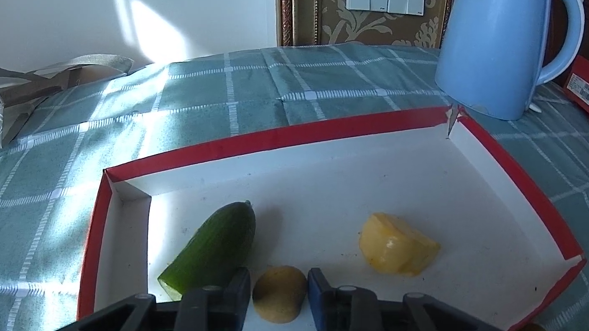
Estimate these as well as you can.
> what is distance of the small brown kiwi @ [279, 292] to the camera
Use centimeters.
roughly 14.1cm
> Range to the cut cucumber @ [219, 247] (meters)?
roughly 0.160m
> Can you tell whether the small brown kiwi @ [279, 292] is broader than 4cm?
nope
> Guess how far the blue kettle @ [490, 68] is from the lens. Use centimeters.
roughly 29.9cm
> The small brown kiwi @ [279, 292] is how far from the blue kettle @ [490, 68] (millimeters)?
roughly 375mm
